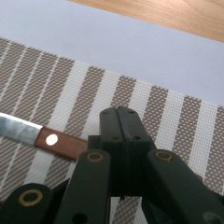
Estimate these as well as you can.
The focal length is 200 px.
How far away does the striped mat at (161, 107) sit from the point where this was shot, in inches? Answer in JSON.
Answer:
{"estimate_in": 5.3}
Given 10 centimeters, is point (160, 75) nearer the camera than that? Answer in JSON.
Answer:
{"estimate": false}
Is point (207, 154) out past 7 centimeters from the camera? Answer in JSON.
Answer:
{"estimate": true}
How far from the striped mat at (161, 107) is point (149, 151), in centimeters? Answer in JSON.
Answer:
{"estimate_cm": 6.6}
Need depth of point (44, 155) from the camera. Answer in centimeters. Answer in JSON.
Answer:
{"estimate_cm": 12.2}
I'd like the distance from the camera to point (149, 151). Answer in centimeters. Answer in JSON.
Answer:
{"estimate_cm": 7.4}
